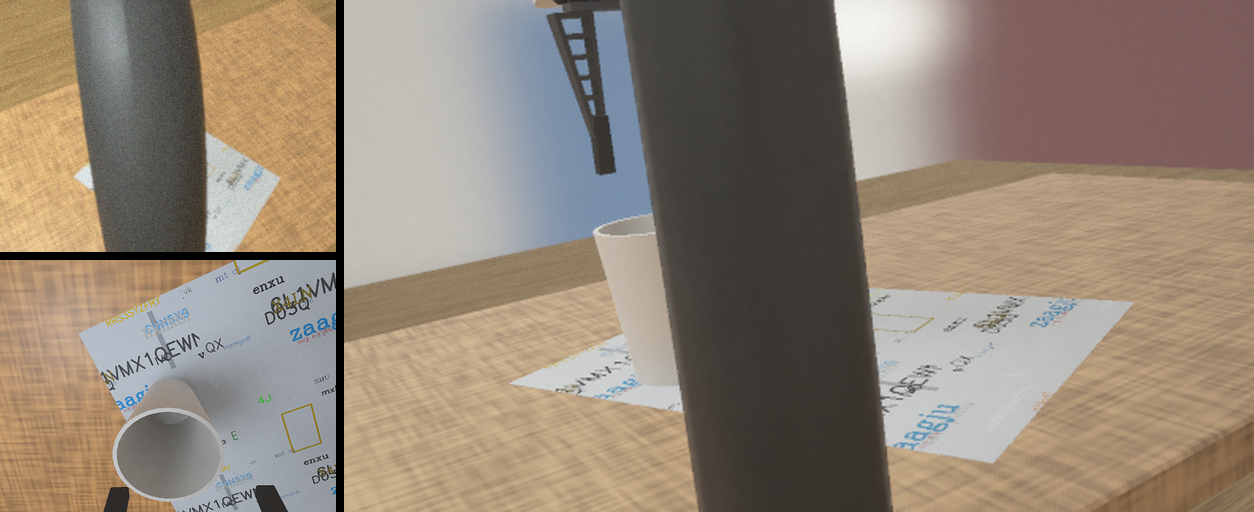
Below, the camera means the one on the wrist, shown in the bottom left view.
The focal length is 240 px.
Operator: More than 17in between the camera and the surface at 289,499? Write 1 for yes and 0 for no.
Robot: 0
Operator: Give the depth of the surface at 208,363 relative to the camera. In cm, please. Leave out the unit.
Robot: 25.3
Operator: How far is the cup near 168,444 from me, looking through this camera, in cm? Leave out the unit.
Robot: 24.3
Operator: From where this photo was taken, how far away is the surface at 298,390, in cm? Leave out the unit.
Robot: 26.1
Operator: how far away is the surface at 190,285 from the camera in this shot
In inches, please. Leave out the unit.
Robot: 9.0
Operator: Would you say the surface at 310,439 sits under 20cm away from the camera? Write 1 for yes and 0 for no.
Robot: 0
